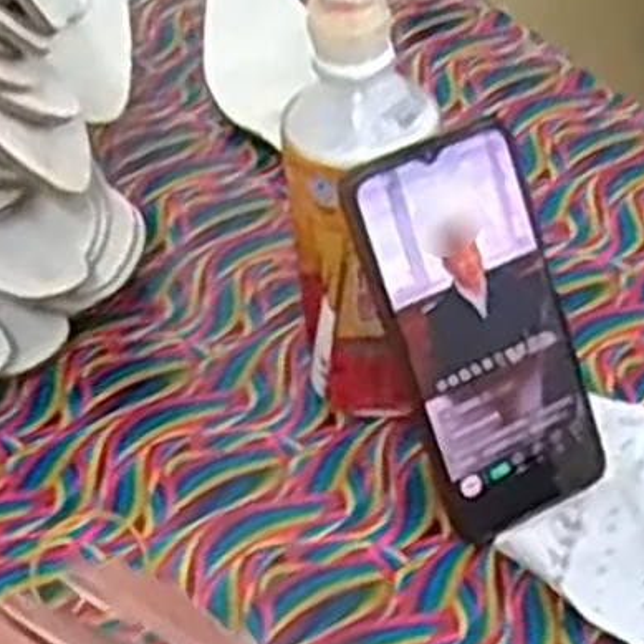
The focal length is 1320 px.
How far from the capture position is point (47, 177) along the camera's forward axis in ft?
1.852

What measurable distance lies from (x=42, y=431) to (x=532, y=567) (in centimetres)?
24.4

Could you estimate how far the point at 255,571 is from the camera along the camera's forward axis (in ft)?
1.805

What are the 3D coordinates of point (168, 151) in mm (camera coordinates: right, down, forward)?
(-89, -99, 795)

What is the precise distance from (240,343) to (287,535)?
131 millimetres

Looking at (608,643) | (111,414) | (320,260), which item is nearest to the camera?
(608,643)

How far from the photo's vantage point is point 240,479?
59.1cm

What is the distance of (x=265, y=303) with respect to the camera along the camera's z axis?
68.4 cm

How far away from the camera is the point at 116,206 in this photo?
0.629 metres

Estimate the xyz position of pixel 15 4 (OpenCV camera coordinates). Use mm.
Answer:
(-125, -130, 570)

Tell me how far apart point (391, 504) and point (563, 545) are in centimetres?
8.0

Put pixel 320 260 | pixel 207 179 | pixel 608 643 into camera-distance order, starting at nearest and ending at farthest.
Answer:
pixel 608 643 → pixel 320 260 → pixel 207 179

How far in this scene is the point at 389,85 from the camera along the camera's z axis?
1.735ft

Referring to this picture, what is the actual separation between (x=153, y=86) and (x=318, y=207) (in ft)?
1.103

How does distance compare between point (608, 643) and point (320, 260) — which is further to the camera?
point (320, 260)

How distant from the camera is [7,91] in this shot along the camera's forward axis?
22.71 inches

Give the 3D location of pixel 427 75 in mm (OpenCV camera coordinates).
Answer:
(66, -151, 824)

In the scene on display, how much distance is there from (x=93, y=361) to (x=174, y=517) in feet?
0.391

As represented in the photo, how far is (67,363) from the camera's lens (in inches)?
26.24

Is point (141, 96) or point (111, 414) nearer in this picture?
point (111, 414)

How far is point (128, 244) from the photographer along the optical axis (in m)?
0.630

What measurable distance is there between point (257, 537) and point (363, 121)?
0.181 metres

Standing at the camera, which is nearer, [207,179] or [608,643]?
[608,643]
